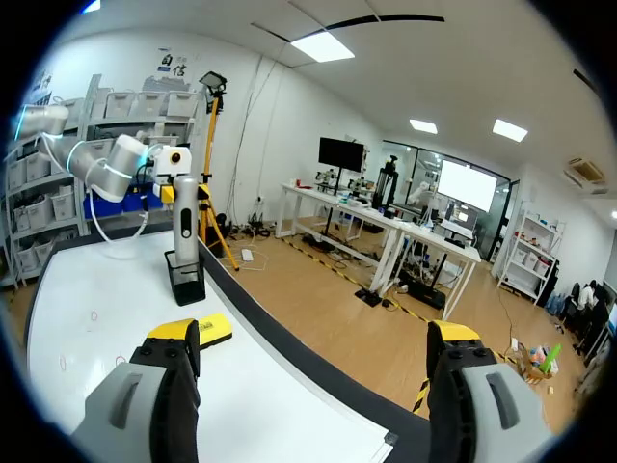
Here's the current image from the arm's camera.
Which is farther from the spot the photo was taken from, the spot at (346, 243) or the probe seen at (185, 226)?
spot at (346, 243)
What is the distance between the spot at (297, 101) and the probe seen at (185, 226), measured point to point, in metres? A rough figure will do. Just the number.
3.31
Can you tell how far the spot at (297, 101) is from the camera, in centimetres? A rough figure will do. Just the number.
281
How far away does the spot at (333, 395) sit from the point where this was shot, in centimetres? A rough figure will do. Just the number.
25
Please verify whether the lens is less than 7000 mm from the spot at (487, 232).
Yes
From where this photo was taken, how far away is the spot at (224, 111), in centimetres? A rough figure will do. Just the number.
204
